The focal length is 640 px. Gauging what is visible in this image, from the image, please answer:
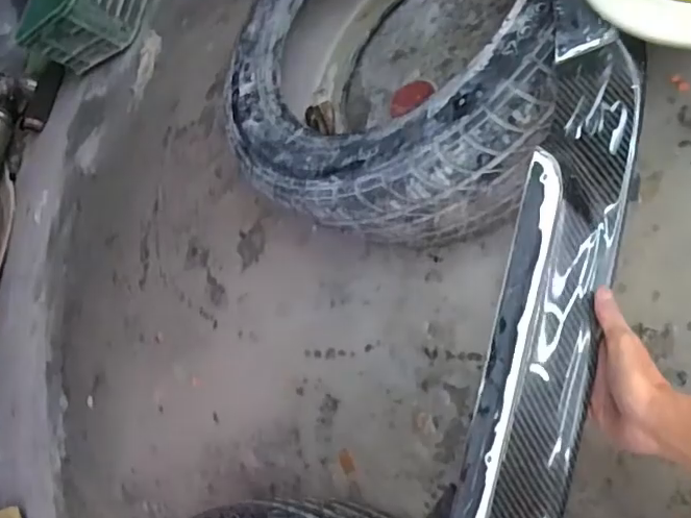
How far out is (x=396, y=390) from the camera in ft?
3.04

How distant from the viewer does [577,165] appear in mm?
539

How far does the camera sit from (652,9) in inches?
20.31

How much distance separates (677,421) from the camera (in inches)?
15.17

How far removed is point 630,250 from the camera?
2.454 feet

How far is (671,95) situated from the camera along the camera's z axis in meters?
0.76

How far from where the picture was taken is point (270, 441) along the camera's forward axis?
1094 millimetres
